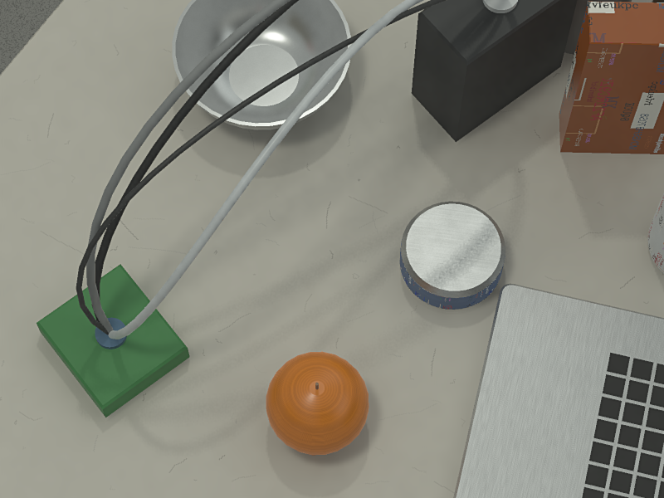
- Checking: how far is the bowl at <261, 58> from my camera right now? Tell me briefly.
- Roughly 1.49 meters.
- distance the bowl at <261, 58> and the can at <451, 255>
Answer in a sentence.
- It's about 0.26 meters.
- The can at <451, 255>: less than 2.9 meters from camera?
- yes
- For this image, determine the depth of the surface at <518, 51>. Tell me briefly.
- 1.39 meters from the camera.
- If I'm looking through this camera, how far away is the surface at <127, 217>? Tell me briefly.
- 1.43 meters, roughly.
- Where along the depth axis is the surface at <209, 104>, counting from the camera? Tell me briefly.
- Somewhere near 1.44 meters.
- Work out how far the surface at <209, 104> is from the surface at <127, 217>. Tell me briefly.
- Looks like 0.12 meters.
